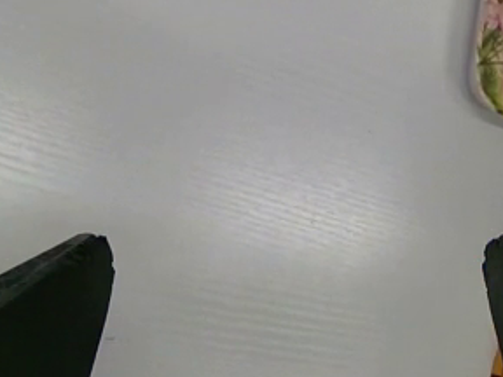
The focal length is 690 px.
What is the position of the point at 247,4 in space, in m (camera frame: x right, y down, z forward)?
(-0.002, -0.084, 0.313)

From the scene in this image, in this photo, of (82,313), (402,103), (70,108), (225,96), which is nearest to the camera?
(82,313)

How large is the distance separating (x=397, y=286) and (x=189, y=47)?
0.151 m

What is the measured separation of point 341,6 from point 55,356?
24.7 centimetres

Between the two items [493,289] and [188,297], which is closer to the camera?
[493,289]

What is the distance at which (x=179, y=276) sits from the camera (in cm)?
30.1

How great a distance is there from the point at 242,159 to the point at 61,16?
0.096m

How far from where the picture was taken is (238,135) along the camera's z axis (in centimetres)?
31.0

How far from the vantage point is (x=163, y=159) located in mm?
300

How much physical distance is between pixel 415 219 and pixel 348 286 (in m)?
0.049

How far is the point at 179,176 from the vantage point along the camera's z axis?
11.90 inches

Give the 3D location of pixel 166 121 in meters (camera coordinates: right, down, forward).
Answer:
(-0.036, -0.029, 0.301)

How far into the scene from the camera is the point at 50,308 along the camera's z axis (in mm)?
123

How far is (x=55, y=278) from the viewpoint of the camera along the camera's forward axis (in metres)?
0.125

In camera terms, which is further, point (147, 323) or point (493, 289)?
point (147, 323)

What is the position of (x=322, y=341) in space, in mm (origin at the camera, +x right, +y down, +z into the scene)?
(34, 72, 321)

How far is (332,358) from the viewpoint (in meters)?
0.322

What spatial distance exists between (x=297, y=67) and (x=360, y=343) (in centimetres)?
13.5

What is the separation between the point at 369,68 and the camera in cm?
33.1

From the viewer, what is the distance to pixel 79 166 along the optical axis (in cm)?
29.0

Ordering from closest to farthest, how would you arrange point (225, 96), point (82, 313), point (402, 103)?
point (82, 313) < point (225, 96) < point (402, 103)

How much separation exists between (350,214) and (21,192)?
146mm

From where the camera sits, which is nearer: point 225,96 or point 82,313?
point 82,313
